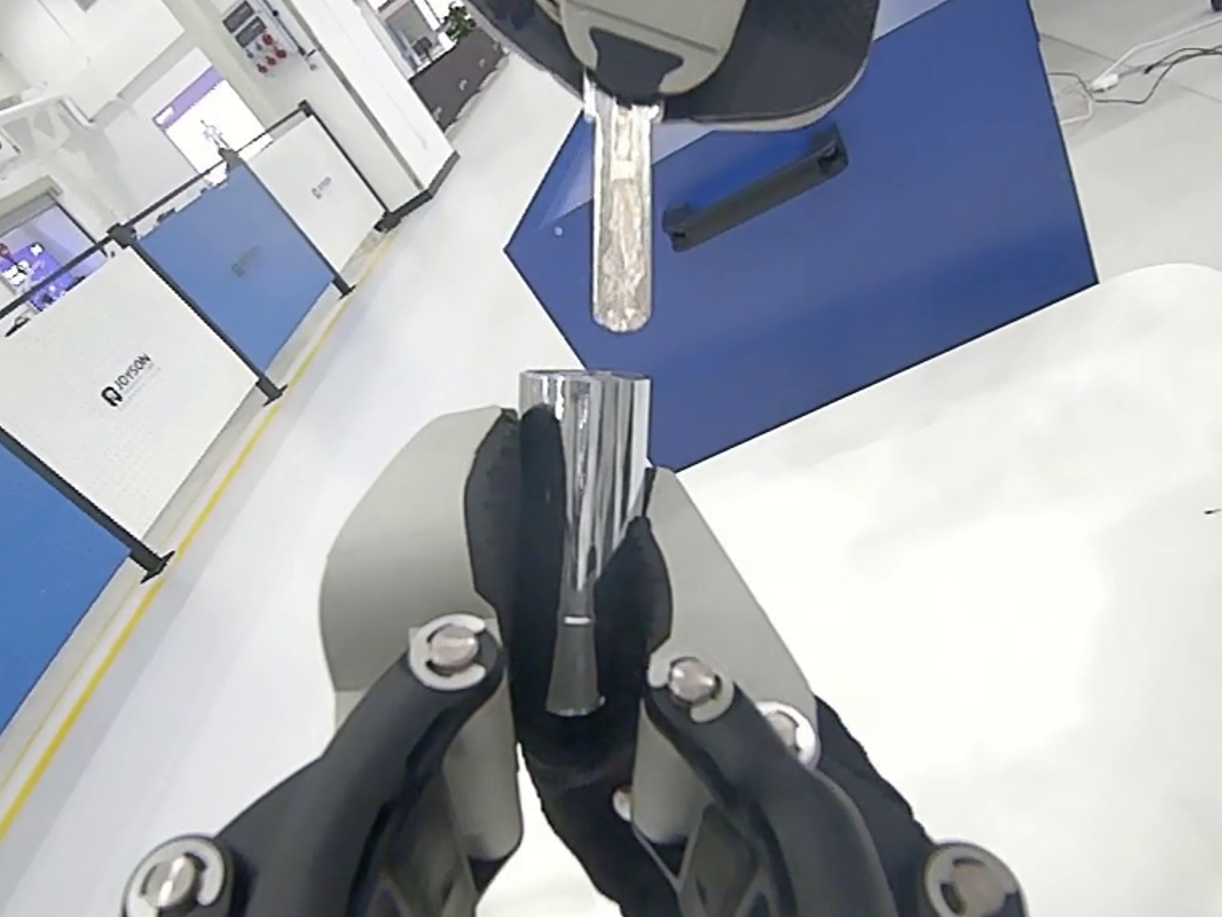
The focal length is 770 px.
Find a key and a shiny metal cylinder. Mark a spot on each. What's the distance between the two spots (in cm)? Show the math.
Key: pixel (620, 267), depth ≈ 9.9 cm
Shiny metal cylinder: pixel (599, 408), depth ≈ 10.8 cm
Offset in the image plane ≈ 1.7 cm
Depth offset = 10.8 − 9.9 = 0.9 cm
Total distance = √(offset in the image plane² + depth offset²) = √(1.7² + 0.9²) = 1.9 cm
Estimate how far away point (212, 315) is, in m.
4.265
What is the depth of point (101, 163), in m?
5.225
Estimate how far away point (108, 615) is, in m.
3.095
